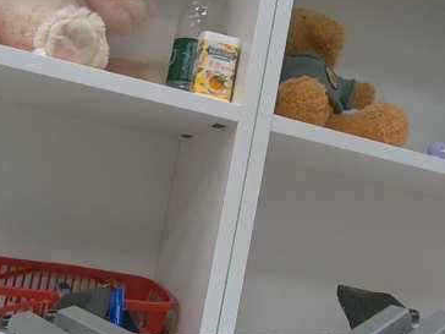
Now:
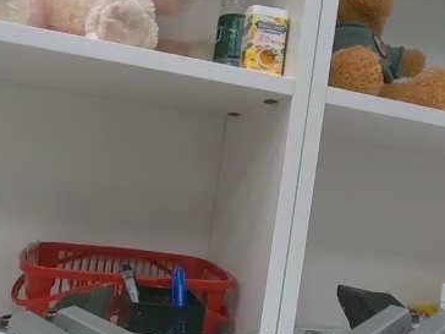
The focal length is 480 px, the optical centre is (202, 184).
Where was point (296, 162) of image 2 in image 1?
[239, 187]
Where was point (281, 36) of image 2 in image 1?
[231, 62]
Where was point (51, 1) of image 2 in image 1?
[3, 14]
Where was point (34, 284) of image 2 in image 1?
out of view
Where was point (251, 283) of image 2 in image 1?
[191, 306]
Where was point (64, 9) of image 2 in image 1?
[15, 22]
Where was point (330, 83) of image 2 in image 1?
[277, 112]
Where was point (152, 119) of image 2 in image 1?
[105, 136]
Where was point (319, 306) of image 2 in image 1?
[266, 330]
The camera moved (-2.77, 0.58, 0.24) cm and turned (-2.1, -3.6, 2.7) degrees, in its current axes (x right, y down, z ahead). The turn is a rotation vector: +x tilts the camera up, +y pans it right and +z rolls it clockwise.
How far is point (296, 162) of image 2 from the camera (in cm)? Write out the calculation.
Same point in image 1: (239, 187)
Lens distortion: small
Corrected for the turn = (239, 187) rotated by (2.1, 3.6, -2.7) degrees = (269, 167)
Disparity in x = 269 − 296 = -27 px
Pixels from centre = 269 − 202 = 67 px
Depth = (focal length × move right − pixels from centre × move ahead) / disparity = (480 × (-2.77) − 67 × 0.24) / (-27) = (-1329.6 − 16.08) / (-27) = -1345.68 / (-27) = 49.8 cm
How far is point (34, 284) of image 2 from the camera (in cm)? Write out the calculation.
Same point in image 1: out of view, so can't triangulate
Estimated depth ≈ 50.3 cm
